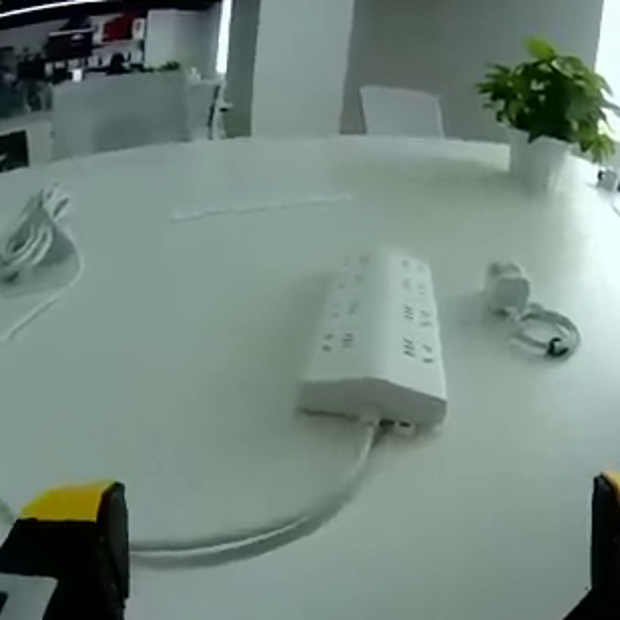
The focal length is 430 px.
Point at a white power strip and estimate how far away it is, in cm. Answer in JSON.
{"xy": [378, 348], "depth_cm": 26.8}
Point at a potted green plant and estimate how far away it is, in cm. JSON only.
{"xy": [552, 103], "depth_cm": 79.2}
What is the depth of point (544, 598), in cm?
14.9
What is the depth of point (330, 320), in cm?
31.0
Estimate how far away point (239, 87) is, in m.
2.657
